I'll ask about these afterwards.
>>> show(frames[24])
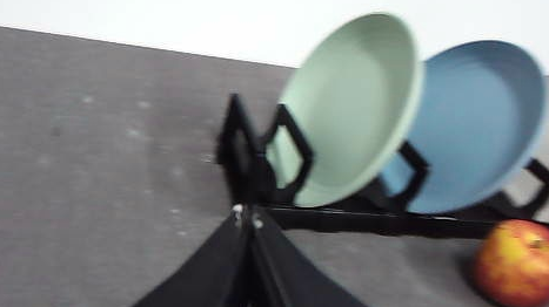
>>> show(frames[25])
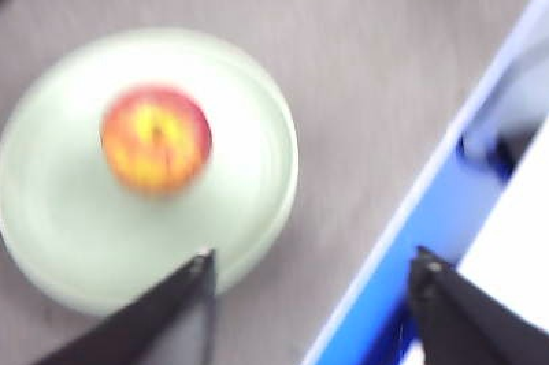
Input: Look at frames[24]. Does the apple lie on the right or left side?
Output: right
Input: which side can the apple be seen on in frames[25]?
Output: left
